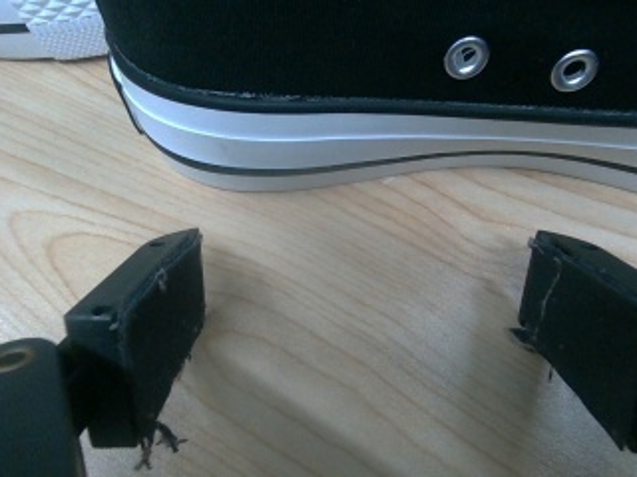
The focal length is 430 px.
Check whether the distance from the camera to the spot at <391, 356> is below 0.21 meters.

Yep

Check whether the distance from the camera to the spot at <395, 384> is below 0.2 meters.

Yep

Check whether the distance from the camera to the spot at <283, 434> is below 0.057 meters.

Nope

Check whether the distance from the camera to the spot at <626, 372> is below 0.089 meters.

Yep

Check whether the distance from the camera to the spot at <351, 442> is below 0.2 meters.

Yep

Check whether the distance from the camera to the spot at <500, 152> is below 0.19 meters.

Yep

